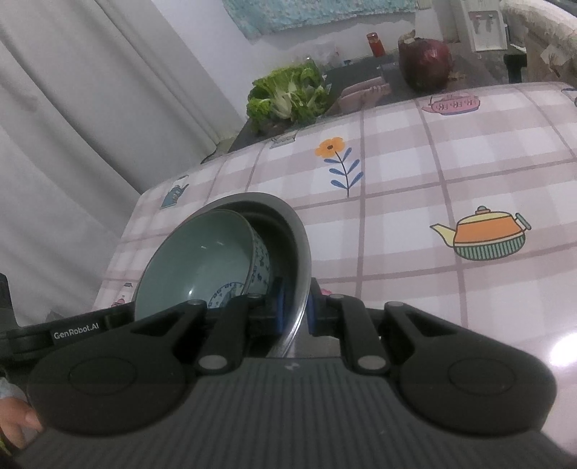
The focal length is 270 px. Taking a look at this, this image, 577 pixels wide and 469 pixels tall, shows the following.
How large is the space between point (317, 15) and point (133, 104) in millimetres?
1264

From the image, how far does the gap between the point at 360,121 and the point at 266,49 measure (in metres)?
1.804

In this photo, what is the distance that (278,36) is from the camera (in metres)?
1.594

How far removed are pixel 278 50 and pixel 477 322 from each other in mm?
2038

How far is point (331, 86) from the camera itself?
0.529 meters

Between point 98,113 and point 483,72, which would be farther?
point 98,113

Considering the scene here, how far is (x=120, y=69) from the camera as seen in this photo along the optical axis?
3.602ft

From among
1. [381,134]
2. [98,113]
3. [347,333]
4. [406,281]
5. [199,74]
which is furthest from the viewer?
[199,74]

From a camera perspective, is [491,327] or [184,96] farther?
[184,96]

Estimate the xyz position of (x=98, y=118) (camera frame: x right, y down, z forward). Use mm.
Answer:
(-956, -503, 1016)

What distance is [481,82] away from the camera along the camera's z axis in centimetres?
31.8

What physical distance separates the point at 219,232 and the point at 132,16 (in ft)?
5.515

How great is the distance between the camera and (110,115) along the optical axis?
3.521ft

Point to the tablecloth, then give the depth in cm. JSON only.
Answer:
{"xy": [433, 173], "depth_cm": 21.4}

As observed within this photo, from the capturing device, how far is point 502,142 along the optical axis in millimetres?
190

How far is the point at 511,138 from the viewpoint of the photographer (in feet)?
0.613

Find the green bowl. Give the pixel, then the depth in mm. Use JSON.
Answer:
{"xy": [202, 263], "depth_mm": 198}

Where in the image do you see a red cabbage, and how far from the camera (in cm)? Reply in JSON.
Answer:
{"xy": [426, 65], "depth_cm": 32.3}

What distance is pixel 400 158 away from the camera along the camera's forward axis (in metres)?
0.243

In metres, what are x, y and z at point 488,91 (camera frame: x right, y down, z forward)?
(0.242, -0.158, 0.237)
